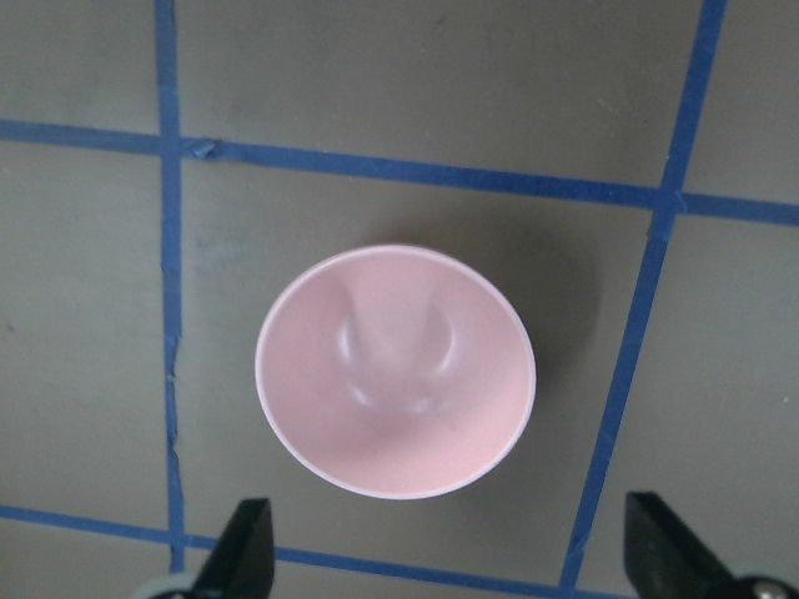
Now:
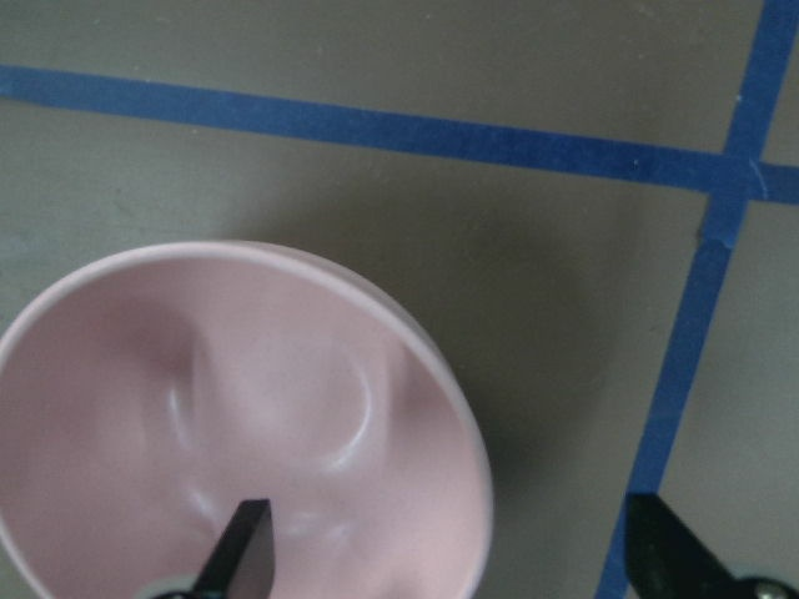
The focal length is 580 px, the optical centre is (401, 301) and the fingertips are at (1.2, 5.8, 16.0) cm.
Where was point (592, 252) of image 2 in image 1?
[586, 246]
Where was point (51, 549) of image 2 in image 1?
[289, 422]
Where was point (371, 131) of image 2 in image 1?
[456, 179]
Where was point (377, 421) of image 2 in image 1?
[458, 349]
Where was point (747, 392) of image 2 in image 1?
[680, 326]
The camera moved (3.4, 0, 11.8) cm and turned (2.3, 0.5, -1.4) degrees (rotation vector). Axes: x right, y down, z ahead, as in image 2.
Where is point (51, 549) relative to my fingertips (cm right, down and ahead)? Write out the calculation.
In image 1: (289, 422)
Lens distortion: small
With the camera's turn undone = (289, 422) rotated by (-2.3, -0.5, 1.4) degrees = (279, 444)
Shift in x = 279 - 51 = 228 px
Pixels from centre = 279 - 401 = -122 px
Depth = (focal length * move right - pixels from centre * move ahead) / shift = (580 * 3.4 - (-122) * 11.8) / 228 = (1972 - (-1439.6)) / 228 = 3411.6 / 228 = 15.0 cm
Right of the camera = (x - centre x) * depth / focal length = (51 - 401) * 15.0 / 580 = -9.1 cm
Down from the camera = (y - centre y) * depth / focal length = (549 - 301) * 15.0 / 580 = 6.4 cm
From the fingertips = (right, down, depth) - fingertips = (-9.1, 6.4, 15.0) - (1.2, 5.8, 16.0) = (-10.3, 0.6, -1.0) cm
Between the fingers? no
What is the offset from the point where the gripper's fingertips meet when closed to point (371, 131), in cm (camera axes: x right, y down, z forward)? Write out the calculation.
In image 1: (456, 179)
Lens distortion: small
With the camera's turn undone = (456, 179) rotated by (-2.3, -0.5, 1.4) degrees = (453, 205)
Shift in x = 453 - 371 = 82 px
Pixels from centre = 453 - 401 = 52 px
Depth = (focal length * move right - pixels from centre * move ahead) / shift = (580 * 3.4 - 52 * 11.8) / 82 = (1972 - 613.6) / 82 = 1358.4 / 82 = 16.6 cm
Right of the camera = (x - centre x) * depth / focal length = (371 - 401) * 16.6 / 580 = -0.9 cm
Down from the camera = (y - centre y) * depth / focal length = (131 - 301) * 16.6 / 580 = -4.9 cm
From the fingertips = (right, down, depth) - fingertips = (-0.9, -4.9, 16.6) - (1.2, 5.8, 16.0) = (-2.1, -10.7, 0.6) cm
Between the fingers? no
